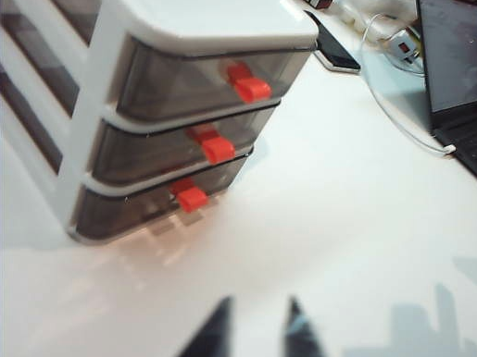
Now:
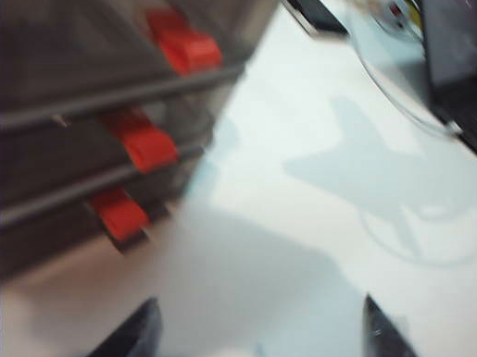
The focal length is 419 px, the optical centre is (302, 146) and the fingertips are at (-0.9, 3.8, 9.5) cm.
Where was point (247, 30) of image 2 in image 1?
[285, 75]
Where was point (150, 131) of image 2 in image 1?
[219, 138]
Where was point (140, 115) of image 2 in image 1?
[211, 128]
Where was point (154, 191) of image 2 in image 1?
[208, 186]
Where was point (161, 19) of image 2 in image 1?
[236, 71]
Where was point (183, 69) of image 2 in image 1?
[248, 100]
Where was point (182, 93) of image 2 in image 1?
[235, 116]
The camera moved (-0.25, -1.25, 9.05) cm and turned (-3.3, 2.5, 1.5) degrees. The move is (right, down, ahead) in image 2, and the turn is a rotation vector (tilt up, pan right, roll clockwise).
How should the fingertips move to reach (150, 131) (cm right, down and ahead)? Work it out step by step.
Match in image 1: (219, 138)
Lens distortion: small
Corrected for the turn = (219, 138) rotated by (3.3, -2.5, -1.5) degrees = (199, 116)
Shift in x = 199 - 150 = 49 px
Pixels from centre = 199 - 302 = -103 px
Depth = (focal length * move right - pixels from centre * move ahead) / shift = (419 * (-0.25) - (-103) * 9.05) / 49 = (-104.75 - (-932.15)) / 49 = 827.4 / 49 = 16.9 cm
Right of the camera = (x - centre x) * depth / focal length = (150 - 302) * 16.9 / 419 = -6.1 cm
Down from the camera = (y - centre y) * depth / focal length = (131 - 146) * 16.9 / 419 = -0.6 cm
From the fingertips = (right, down, depth) - fingertips = (-6.1, -0.6, 16.9) - (-0.9, 3.8, 9.5) = (-5.2, -4.4, 7.4) cm
Would closing now pinch that exact spot? no
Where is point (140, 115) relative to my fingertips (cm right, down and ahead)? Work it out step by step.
Match in image 1: (211, 128)
Lens distortion: small
Corrected for the turn = (211, 128) rotated by (3.3, -2.5, -1.5) degrees = (190, 106)
Shift in x = 190 - 140 = 50 px
Pixels from centre = 190 - 302 = -112 px
Depth = (focal length * move right - pixels from centre * move ahead) / shift = (419 * (-0.25) - (-112) * 9.05) / 50 = (-104.75 - (-1013.6)) / 50 = 908.85 / 50 = 18.2 cm
Right of the camera = (x - centre x) * depth / focal length = (140 - 302) * 18.2 / 419 = -7.0 cm
Down from the camera = (y - centre y) * depth / focal length = (115 - 146) * 18.2 / 419 = -1.3 cm
From the fingertips = (right, down, depth) - fingertips = (-7.0, -1.3, 18.2) - (-0.9, 3.8, 9.5) = (-6.1, -5.1, 8.7) cm
Would closing now pinch that exact spot? no
